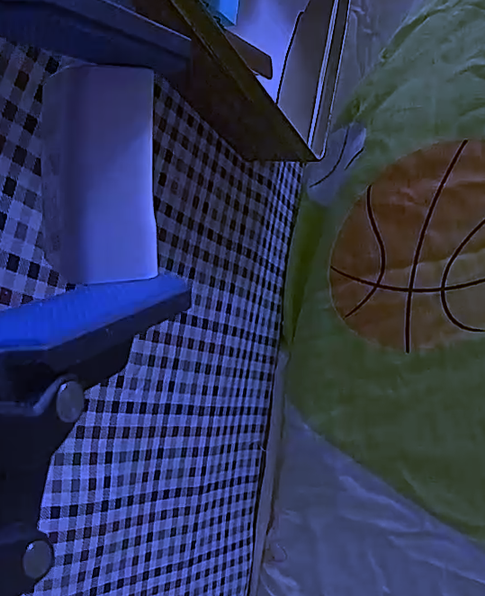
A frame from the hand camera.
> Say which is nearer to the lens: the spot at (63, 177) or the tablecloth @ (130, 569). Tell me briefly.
The spot at (63, 177) is in front.
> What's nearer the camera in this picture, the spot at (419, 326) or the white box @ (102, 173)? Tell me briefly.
It's the white box @ (102, 173).
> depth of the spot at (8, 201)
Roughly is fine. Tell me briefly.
It's roughly 21 cm from the lens.
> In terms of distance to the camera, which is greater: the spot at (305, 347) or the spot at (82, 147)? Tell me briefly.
The spot at (305, 347) is more distant.
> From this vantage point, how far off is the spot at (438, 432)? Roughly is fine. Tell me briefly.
It's 36 cm away.
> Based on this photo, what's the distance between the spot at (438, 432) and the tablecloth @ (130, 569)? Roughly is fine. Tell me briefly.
approx 22 cm
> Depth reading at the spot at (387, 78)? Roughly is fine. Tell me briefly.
That's 41 cm.
